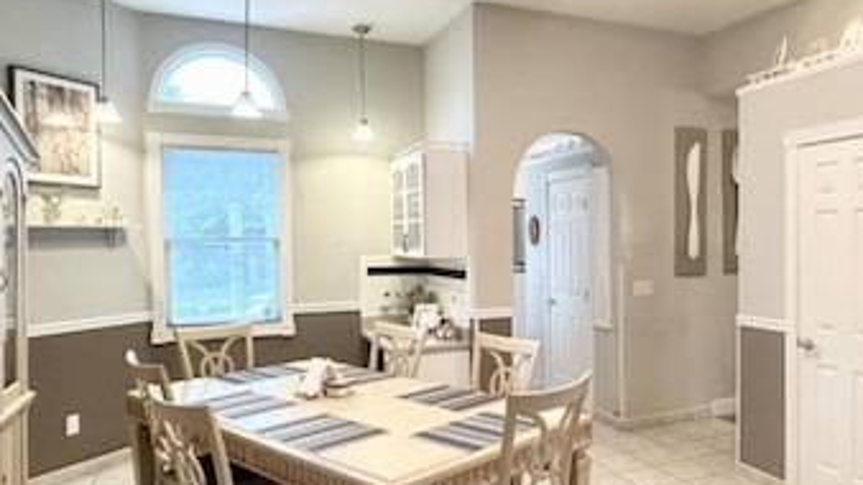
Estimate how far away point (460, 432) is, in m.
2.417
